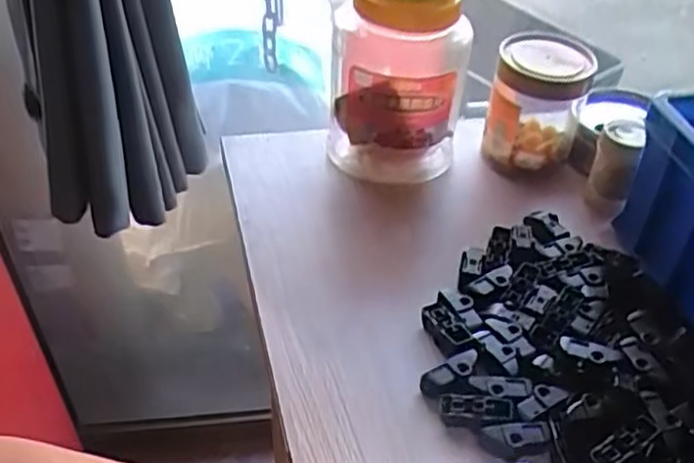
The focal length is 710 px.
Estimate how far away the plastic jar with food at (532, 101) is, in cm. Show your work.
Edges: (553, 33), (525, 172)
True size ~ 13.2 cm
Size in the image = sqrt((553 - 525)**2 + (172 - 33)**2) = 142 px
Distance = focal length * true size / size in the image = 710 * 13.2 / 142 = 66.0 cm
